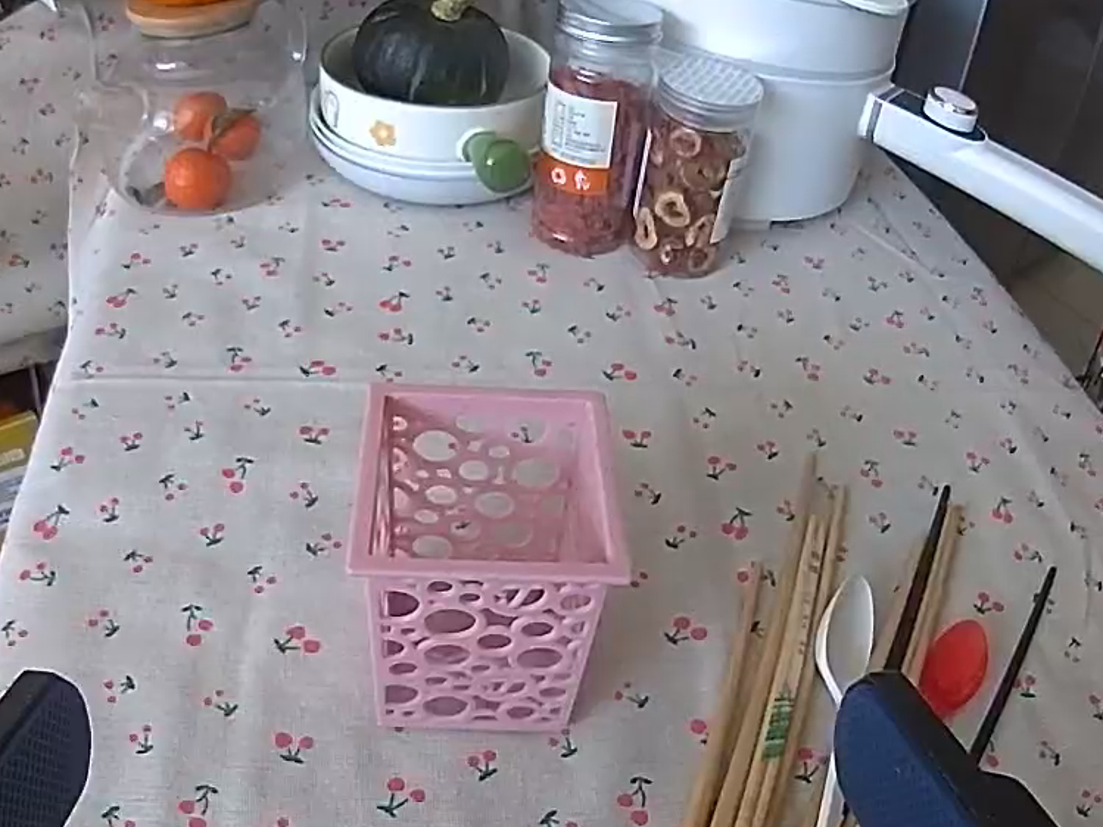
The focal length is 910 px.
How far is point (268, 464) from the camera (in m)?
0.40
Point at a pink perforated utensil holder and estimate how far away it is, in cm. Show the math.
Pixel: (491, 530)
Edges: (484, 728), (493, 390)
Apparent size = sqrt((493 - 484)^2 + (728 - 390)^2) = 338 px
Physical size ≈ 11.8 cm
Distance from the camera = focal length * physical size / apparent size = 910 * 11.8 / 338 = 31.8 cm
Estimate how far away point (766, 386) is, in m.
0.46
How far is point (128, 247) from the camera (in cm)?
50.6
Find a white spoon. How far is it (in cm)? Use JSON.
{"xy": [843, 642], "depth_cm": 34.2}
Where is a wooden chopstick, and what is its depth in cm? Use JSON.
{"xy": [728, 695], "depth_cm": 32.0}
